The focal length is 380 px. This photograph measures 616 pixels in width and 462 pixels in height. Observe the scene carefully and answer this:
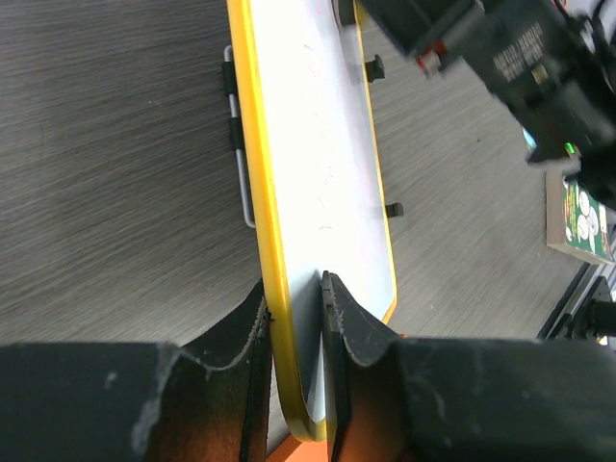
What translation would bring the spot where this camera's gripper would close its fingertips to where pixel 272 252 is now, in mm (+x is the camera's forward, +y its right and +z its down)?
(-35, -8, -12)

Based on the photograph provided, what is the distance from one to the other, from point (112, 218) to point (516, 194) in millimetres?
560

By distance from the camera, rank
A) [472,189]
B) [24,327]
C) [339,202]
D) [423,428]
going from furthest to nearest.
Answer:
[472,189] > [24,327] > [339,202] > [423,428]

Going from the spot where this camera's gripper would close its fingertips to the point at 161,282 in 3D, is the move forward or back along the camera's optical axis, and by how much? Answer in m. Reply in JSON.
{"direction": "forward", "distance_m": 0.123}

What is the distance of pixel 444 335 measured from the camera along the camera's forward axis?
45.0 centimetres

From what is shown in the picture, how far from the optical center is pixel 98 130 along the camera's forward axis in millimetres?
258

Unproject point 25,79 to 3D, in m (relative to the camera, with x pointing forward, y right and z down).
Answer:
(0.236, -0.179, -0.097)

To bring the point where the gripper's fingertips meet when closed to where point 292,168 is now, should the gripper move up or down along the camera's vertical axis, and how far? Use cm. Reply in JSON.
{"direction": "up", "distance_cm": 4.1}

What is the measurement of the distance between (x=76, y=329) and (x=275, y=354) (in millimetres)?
191

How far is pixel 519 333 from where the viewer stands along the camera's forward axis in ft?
1.811

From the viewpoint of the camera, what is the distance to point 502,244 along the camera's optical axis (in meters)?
0.545

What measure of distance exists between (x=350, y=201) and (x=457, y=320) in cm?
33.1

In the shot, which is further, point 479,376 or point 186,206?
point 186,206

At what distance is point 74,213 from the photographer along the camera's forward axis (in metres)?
0.245

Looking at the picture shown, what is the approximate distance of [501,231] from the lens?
21.51 inches

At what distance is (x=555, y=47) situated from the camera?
0.718ft

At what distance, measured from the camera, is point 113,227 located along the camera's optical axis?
0.258 meters

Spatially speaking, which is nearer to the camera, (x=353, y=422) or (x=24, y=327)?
(x=353, y=422)

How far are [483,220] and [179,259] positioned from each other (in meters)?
0.416

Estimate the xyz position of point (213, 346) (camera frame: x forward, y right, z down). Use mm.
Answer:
(78, -20, 24)

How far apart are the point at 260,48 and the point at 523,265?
22.70 inches

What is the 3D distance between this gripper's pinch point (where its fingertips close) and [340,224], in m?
0.046

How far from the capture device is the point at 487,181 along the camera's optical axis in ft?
1.758

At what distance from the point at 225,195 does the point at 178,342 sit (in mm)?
118

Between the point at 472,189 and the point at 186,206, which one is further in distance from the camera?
the point at 472,189

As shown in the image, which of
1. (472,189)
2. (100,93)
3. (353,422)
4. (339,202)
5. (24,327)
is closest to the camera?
(353,422)

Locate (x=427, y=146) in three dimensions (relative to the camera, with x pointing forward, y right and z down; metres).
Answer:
(0.463, 0.146, -0.106)
